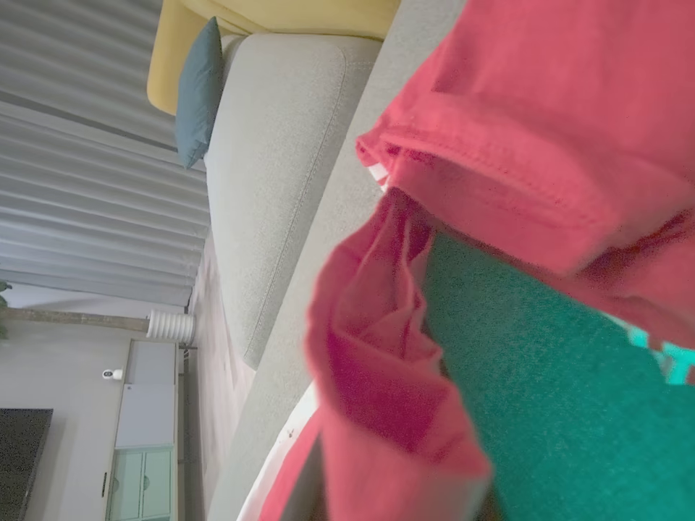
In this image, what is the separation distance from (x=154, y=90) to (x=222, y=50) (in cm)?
118.8

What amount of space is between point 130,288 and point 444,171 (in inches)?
173.63

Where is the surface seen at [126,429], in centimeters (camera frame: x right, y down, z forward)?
(-138.4, 106.3, 230.5)

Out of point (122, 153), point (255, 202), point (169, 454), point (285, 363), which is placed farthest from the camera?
point (122, 153)

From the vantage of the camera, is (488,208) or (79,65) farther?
(79,65)

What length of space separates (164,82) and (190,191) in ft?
4.26

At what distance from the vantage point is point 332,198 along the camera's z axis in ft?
0.99

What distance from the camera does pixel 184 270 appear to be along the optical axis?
400.8 cm

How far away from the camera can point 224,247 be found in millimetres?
755

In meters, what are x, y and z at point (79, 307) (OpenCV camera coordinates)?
(-2.424, 0.438, 3.471)

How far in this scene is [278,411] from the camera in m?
0.30

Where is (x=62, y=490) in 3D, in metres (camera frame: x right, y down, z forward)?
(-1.711, 1.382, 2.165)

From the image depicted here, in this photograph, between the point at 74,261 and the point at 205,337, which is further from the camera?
the point at 74,261

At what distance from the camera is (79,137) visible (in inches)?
125.84

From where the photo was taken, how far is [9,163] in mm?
3131

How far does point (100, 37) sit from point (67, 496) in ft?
10.47

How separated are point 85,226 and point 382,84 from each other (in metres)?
4.04

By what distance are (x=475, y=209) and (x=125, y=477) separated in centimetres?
264.2

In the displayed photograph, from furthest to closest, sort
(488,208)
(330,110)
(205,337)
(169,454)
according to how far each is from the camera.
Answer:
(205,337)
(169,454)
(330,110)
(488,208)

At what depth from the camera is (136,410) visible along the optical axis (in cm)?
244.3

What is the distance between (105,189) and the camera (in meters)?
3.44

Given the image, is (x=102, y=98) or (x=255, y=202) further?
(x=102, y=98)

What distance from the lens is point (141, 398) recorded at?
2536 millimetres
